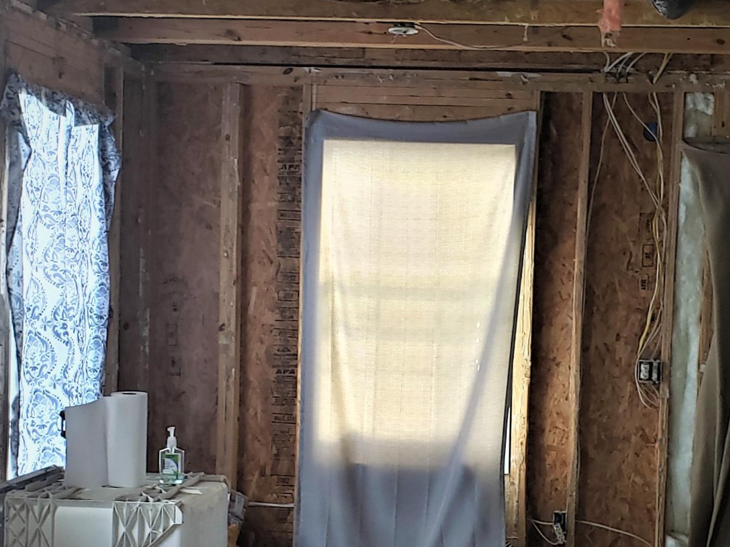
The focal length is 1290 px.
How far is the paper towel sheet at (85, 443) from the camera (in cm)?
391.5
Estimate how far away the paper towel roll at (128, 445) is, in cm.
396.1
